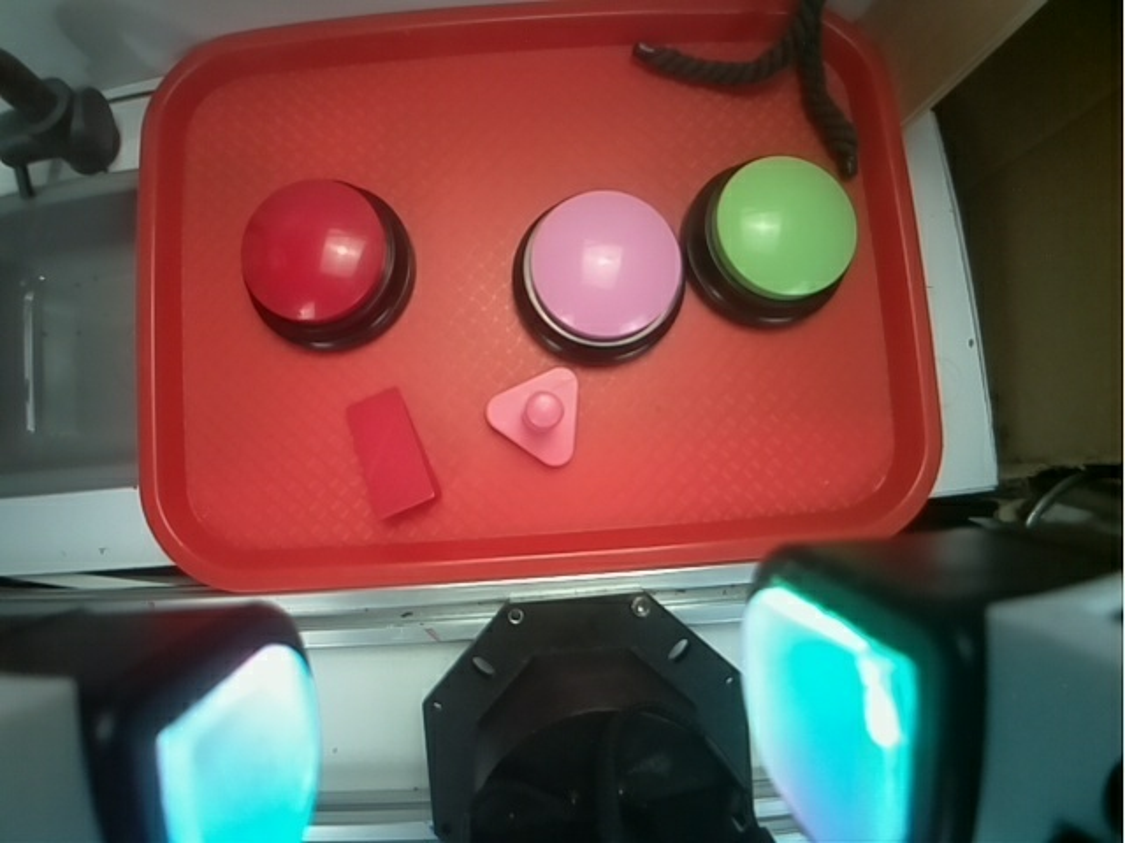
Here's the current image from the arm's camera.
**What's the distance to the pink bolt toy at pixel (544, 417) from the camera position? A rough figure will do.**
approximately 28 centimetres

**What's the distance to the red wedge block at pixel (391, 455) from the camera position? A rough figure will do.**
approximately 29 centimetres

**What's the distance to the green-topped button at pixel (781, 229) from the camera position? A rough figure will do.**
approximately 28 centimetres

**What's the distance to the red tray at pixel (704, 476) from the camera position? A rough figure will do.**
approximately 30 centimetres

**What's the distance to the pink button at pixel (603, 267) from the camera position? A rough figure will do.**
approximately 28 centimetres

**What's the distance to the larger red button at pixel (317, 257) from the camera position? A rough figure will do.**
approximately 27 centimetres

